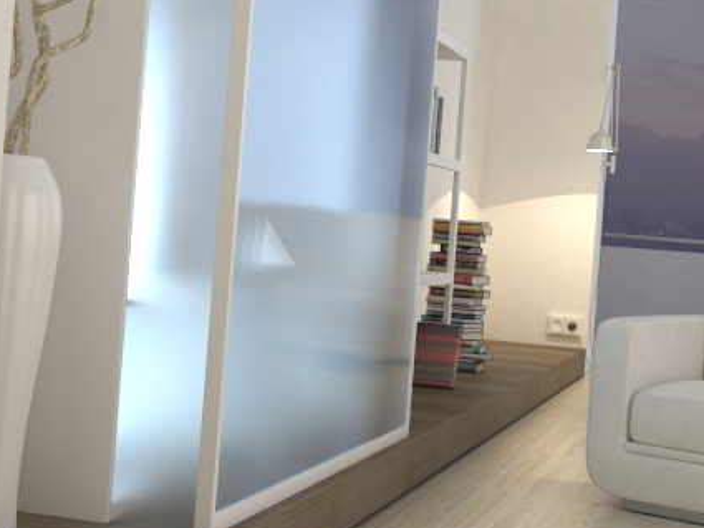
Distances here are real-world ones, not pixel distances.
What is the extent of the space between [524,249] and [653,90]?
8.21 meters

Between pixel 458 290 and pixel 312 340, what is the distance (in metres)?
3.33

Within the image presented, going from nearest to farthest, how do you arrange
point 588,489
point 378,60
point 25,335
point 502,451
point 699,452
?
point 25,335, point 378,60, point 699,452, point 588,489, point 502,451

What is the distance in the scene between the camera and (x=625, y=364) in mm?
4444

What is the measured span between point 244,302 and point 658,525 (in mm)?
1802

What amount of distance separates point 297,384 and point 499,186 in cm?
562

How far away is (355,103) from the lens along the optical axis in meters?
3.68

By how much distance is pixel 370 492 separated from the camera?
4.02m

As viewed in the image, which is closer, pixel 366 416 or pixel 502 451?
pixel 366 416

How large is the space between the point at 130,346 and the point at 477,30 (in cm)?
581

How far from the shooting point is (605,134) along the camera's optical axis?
8090 mm

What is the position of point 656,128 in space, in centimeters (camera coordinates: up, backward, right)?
(154, -1654, 345)

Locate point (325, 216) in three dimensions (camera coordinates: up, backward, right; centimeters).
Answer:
(12, -352, -6)

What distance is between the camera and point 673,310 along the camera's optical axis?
40.1ft

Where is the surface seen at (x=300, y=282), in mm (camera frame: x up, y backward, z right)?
(-41, -3371, -117)

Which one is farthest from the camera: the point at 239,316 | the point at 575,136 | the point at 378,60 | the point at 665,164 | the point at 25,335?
the point at 665,164

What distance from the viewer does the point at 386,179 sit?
13.3 feet

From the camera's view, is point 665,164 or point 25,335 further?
point 665,164

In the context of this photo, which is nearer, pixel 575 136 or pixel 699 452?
pixel 699 452

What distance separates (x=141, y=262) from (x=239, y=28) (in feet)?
1.67

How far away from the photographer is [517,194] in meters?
8.86

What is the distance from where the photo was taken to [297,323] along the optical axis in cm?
337

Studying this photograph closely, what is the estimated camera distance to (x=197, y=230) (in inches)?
116
